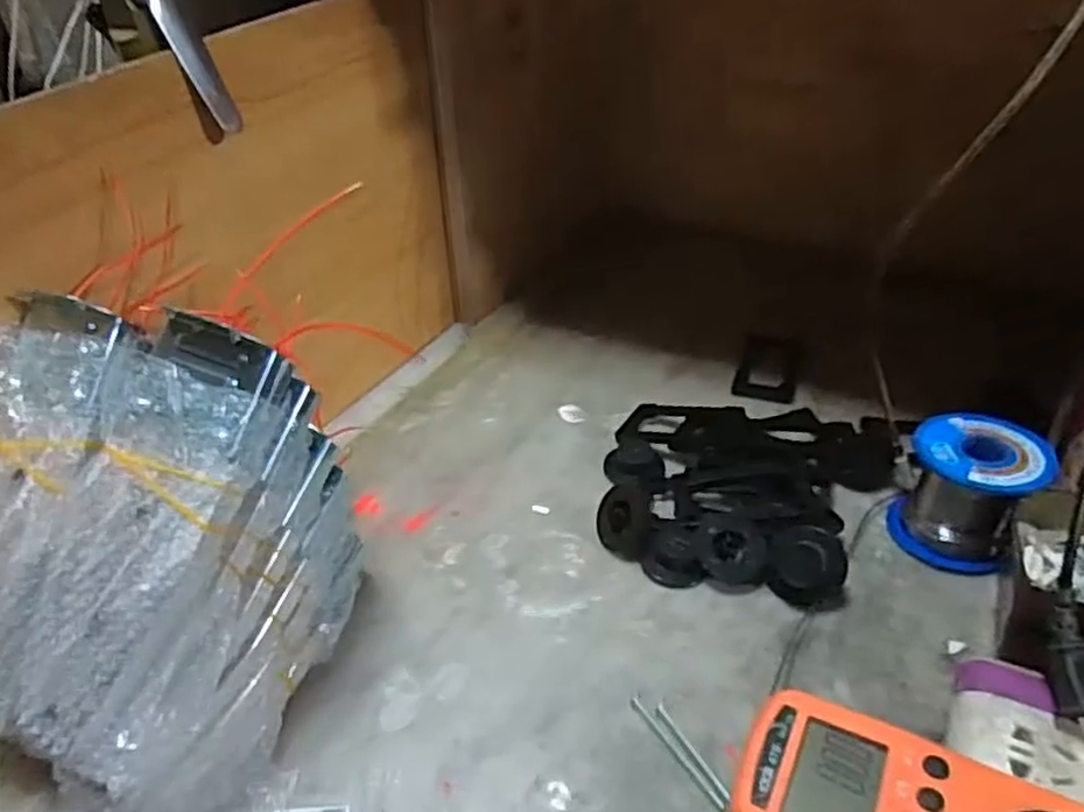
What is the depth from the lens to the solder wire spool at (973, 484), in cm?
42.1
